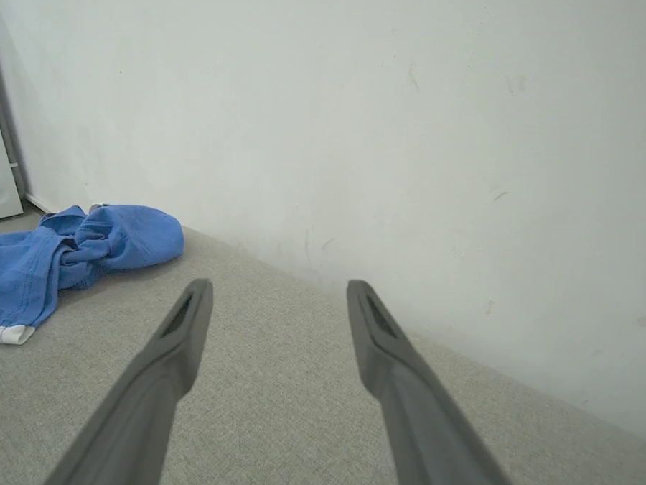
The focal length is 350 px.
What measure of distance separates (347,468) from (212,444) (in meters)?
0.082

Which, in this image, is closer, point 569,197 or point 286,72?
point 569,197

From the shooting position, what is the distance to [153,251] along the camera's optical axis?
0.375 m

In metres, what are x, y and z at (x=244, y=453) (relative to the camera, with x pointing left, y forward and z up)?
(0.047, 0.205, -0.126)

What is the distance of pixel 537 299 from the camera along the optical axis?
0.396 metres

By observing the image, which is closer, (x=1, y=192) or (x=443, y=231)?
(x=443, y=231)

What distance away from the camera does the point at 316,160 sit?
0.503m

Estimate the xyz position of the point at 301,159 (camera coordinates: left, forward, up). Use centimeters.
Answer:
(3.3, 51.8, 12.1)

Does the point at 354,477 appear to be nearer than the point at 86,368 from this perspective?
Yes

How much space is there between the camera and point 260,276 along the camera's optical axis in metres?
0.418

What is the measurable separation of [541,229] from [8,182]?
167.8 centimetres

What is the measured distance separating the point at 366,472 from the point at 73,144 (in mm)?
1148

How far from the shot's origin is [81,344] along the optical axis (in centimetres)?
26.2

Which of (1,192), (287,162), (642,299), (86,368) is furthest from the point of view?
(1,192)

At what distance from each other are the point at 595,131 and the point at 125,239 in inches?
17.62

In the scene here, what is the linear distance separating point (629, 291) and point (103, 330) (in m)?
0.471

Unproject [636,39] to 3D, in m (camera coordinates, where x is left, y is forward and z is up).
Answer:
(-0.243, 0.291, 0.158)

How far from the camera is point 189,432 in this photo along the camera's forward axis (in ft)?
0.690

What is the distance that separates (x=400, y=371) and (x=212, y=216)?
0.657m

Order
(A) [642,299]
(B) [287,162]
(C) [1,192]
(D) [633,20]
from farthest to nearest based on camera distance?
1. (C) [1,192]
2. (B) [287,162]
3. (A) [642,299]
4. (D) [633,20]

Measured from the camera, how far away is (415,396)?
7.1 centimetres

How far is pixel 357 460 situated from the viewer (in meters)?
0.217

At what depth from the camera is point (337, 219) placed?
0.514 m
